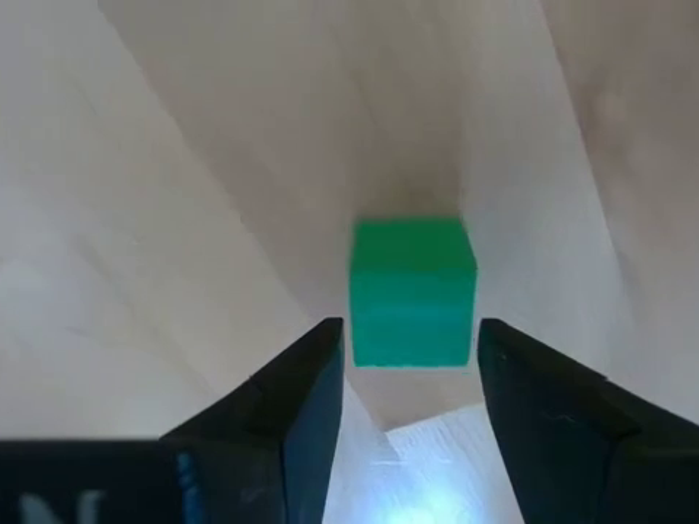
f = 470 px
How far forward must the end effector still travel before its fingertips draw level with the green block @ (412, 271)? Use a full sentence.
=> Moving straight along its axis, the tool tip reaches the level of the green block @ (412, 271) after 0.006 meters.
